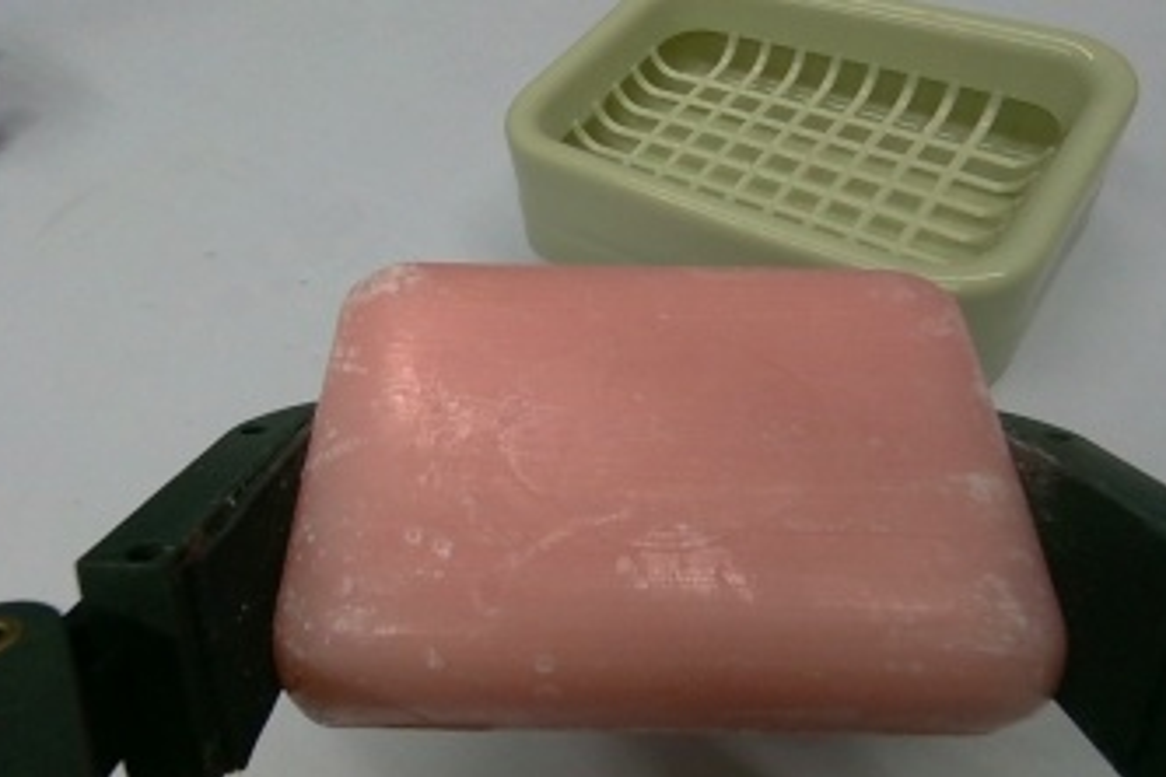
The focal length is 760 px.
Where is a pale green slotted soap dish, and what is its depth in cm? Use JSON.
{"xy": [747, 131], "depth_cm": 19.4}
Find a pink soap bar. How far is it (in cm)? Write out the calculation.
Location: (667, 516)
Edge pixels: (303, 495), (1025, 501)
Size in pixels = sqrt((1025 - 303)^2 + (501 - 495)^2) = 722 px
Physical size: about 6.9 cm
Distance from the camera = focal length * physical size / size in pixels = 760 * 6.9 / 722 = 7.3 cm
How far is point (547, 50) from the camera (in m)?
0.251
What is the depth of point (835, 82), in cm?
19.3
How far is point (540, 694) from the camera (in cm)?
6.4
